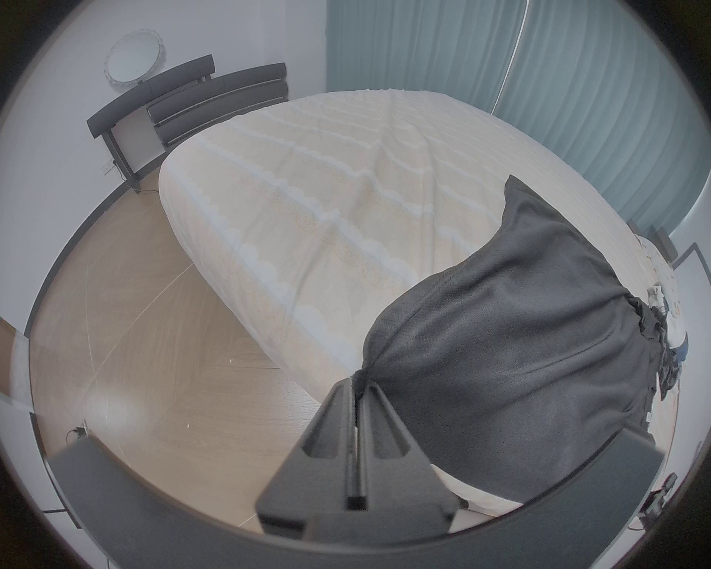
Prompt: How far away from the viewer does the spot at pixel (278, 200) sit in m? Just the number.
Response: 0.178

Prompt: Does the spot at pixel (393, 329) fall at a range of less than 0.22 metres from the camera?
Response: yep

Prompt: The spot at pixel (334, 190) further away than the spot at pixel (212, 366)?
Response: nope

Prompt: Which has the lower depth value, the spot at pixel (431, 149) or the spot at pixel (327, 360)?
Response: spot at pixel (327, 360)

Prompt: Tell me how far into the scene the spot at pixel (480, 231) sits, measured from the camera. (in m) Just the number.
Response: 0.178

